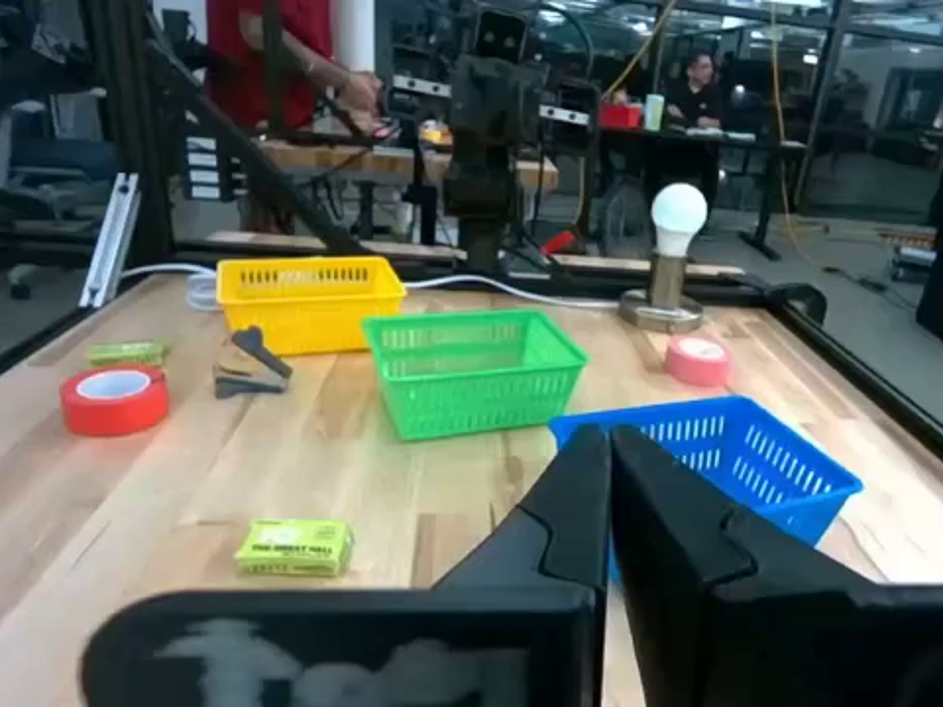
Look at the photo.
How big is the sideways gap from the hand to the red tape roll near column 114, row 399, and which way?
About 30.5 centimeters to the left.
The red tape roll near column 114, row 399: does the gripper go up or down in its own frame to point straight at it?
Go down.
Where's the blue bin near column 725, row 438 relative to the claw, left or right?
Easy: right.
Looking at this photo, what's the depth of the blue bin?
The blue bin sits about 44.6 centimeters away.
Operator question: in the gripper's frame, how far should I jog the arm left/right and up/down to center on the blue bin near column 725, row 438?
You'd move 10.4 centimeters to the right and 15.7 centimeters down.
